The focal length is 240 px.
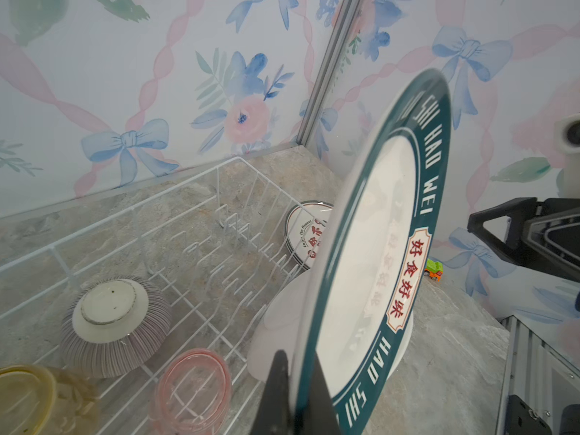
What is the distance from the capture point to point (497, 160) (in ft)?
1.674

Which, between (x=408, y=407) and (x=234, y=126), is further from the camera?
(x=234, y=126)

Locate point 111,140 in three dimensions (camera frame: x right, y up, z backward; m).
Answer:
(-0.306, 0.124, -0.430)

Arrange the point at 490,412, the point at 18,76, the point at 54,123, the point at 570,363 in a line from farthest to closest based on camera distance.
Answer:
the point at 570,363, the point at 490,412, the point at 54,123, the point at 18,76

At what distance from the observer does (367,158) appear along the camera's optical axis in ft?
0.247

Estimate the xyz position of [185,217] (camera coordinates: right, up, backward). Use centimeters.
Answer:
(-19.8, -0.1, -47.0)

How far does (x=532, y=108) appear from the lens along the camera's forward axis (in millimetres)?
452

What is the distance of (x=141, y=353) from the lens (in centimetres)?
27.2

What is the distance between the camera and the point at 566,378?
1.663 ft

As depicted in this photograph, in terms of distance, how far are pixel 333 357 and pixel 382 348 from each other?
2.90 inches

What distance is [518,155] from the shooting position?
48.6 centimetres

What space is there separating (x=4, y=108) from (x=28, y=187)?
0.116 meters

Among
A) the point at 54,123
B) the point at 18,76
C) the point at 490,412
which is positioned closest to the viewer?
the point at 18,76

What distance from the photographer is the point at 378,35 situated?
23.24 inches

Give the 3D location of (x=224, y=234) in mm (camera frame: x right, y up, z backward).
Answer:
(-124, -32, -472)

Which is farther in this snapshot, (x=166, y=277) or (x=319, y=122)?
(x=319, y=122)

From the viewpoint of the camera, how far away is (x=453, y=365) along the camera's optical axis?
444 mm

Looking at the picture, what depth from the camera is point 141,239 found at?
0.412 meters

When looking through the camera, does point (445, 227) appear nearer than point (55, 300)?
No

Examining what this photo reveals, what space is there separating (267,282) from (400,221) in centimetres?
29.4

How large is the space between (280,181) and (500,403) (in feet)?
1.967

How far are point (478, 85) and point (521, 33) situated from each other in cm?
8.6

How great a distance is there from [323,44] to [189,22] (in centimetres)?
36.4
